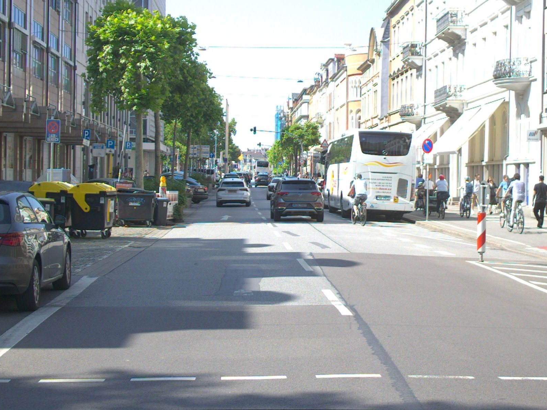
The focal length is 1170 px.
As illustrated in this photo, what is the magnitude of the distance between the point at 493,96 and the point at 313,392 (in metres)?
51.0

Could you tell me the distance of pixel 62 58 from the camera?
223 feet

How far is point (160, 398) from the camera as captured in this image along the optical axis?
27.7ft

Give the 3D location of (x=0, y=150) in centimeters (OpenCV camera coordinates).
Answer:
(-1287, -255, 5528)

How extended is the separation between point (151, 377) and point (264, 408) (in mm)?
1689

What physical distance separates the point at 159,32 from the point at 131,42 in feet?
3.59

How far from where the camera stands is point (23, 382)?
9.03 m

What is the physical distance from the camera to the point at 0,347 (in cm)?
1099

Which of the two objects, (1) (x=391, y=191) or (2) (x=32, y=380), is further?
(1) (x=391, y=191)

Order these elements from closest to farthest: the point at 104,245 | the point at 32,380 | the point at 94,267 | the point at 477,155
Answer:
the point at 32,380, the point at 94,267, the point at 104,245, the point at 477,155

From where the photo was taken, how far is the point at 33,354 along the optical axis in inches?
412

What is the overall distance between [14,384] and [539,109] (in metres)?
42.6

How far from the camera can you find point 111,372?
31.4ft

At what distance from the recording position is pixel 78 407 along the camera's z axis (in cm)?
805

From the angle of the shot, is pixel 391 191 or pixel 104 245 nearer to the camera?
pixel 104 245

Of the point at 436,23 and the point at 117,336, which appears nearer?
the point at 117,336

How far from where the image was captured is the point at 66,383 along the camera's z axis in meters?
9.01

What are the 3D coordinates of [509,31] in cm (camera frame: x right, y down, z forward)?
(1106, -807, 5476)

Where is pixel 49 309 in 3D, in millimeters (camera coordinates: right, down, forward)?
(-2692, 1243, 14116)

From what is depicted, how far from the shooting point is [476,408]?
26.1 ft

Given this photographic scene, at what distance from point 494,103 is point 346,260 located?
122ft

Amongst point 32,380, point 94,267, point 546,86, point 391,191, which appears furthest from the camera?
point 546,86

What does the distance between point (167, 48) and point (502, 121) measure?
885 inches
